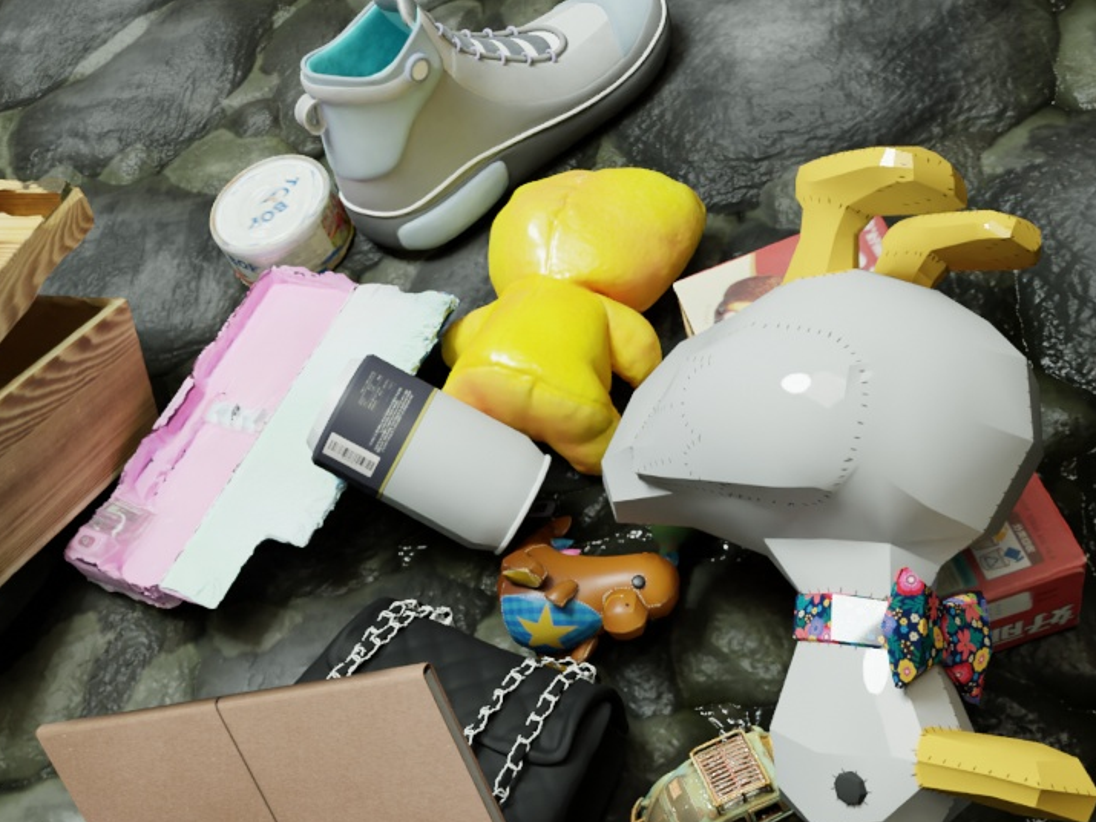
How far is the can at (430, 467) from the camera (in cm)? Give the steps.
Edges: (329, 402), (529, 511)
Real size ≈ 11.6 cm
Size in pixels = √((529 - 329)² + (511 - 402)²) = 228 px
Focal length ≈ 1410 px
Depth = focal length · real size / size in pixels = 1410 · 11.6 / 228 = 71.7 cm
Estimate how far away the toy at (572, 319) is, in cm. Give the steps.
Edges: (646, 168), (534, 440)
Real size ≈ 16.4 cm
Size in pixels = √((646 - 534)² + (440 - 168)²) = 294 px
Depth = focal length · real size / size in pixels = 1410 · 16.4 / 294 = 78.7 cm
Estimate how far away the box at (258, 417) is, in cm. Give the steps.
Edges: (373, 285), (149, 604)
Real size ≈ 22.3 cm
Size in pixels = √((373 - 149)² + (604 - 285)²) = 390 px
Depth = focal length · real size / size in pixels = 1410 · 22.3 / 390 = 80.6 cm
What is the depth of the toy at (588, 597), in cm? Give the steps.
Edges: (497, 588), (679, 588)
Real size ≈ 9.1 cm
Size in pixels = 679 - 497 = 182 px
Depth = focal length · real size / size in pixels = 1410 · 9.1 / 182 = 70.5 cm
